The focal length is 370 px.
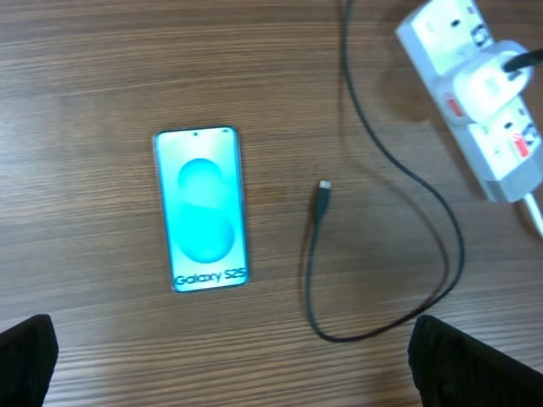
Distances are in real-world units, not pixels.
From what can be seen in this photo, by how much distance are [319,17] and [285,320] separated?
11.24 inches

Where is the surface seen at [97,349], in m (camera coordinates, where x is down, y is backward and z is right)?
(0.137, -0.325, -0.162)

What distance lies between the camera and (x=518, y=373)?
6.7 cm

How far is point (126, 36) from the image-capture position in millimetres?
293

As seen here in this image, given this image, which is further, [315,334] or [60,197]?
[315,334]

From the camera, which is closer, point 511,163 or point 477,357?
point 477,357

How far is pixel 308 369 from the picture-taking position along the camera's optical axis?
1.251 ft

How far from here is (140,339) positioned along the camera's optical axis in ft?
1.095

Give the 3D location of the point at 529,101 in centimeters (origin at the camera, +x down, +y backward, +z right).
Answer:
(-10.4, -39.5, 26.1)

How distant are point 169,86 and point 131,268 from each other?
0.165 m

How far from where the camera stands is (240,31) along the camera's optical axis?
315 mm

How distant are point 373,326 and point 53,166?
34.5 cm

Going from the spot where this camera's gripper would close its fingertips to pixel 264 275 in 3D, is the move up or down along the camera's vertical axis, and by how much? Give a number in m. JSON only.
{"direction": "down", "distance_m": 0.035}

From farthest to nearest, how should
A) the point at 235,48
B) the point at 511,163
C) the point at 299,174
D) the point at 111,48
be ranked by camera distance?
1. the point at 511,163
2. the point at 299,174
3. the point at 235,48
4. the point at 111,48

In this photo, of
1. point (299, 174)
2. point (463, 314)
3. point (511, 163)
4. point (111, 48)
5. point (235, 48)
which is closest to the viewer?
point (111, 48)

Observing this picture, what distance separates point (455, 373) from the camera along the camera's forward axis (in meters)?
0.081

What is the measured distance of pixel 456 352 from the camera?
8.0cm

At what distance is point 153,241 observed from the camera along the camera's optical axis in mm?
323

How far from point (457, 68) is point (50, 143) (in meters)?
0.348

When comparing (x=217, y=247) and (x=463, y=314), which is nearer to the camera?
(x=217, y=247)

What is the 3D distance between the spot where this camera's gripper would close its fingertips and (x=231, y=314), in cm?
26.9

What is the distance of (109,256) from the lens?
1.036 ft

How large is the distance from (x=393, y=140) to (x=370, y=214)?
74mm

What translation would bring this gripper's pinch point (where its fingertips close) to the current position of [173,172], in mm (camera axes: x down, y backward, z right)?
(-61, -217, -75)

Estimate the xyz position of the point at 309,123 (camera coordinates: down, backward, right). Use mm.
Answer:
(-73, -342, 34)

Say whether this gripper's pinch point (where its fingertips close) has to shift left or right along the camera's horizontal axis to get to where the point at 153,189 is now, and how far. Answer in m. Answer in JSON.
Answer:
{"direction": "left", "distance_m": 0.095}

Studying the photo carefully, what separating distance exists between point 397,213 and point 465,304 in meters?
0.136
